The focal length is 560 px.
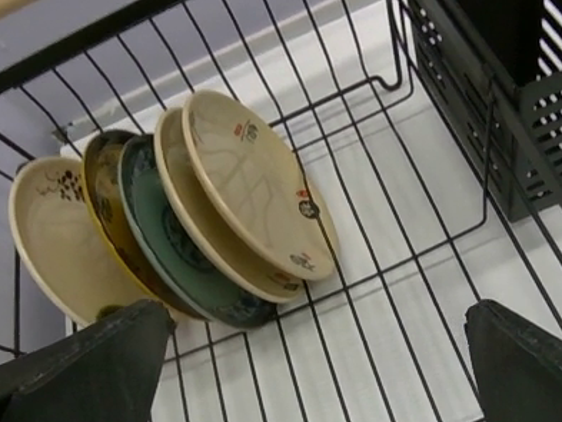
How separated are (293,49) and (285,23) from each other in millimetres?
42

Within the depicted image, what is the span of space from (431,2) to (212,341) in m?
0.272

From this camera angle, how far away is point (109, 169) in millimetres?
347

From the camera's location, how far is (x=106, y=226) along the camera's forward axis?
32.8cm

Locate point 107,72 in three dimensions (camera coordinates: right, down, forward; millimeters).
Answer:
(-169, -136, 577)

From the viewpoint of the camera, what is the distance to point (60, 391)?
9.7 centimetres

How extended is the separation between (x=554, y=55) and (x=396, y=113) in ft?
0.581

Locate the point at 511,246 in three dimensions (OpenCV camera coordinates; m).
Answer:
(0.159, 0.025, 0.373)

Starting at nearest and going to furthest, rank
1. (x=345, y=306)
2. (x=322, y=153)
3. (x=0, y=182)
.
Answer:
(x=345, y=306) → (x=322, y=153) → (x=0, y=182)

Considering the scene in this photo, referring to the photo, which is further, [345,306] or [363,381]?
[345,306]

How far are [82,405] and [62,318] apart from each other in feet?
1.394

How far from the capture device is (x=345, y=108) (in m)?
0.488

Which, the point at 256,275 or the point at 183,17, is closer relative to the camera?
the point at 256,275

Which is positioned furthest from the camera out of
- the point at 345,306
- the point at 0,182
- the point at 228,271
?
the point at 0,182

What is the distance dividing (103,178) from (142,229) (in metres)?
0.048

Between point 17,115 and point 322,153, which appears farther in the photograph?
point 17,115

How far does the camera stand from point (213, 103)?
1.304ft

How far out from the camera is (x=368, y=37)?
52.5 centimetres

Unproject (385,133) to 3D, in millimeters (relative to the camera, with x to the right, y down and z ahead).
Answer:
(86, -63, 458)

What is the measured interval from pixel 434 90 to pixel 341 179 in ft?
0.315

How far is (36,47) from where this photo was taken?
566mm

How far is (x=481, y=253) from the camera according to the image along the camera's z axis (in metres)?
0.377

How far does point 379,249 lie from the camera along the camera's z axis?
0.407 meters
